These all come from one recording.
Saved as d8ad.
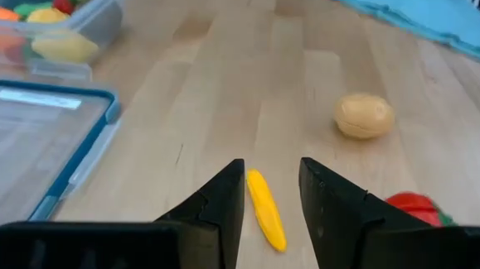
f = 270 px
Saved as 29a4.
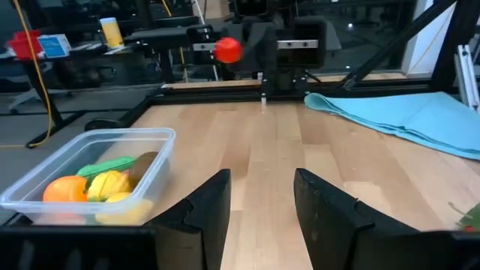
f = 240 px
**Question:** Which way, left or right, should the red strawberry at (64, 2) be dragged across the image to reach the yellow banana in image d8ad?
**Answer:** right

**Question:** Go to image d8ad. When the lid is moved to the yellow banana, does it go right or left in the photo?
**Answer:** right

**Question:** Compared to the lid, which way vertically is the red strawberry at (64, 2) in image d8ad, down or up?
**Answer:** up

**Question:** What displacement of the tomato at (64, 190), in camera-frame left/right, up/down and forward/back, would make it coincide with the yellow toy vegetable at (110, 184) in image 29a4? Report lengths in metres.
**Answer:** 0.056 m right; 0.007 m up; 0.008 m forward

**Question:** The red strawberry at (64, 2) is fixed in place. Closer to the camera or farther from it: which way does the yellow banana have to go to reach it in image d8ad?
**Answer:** farther

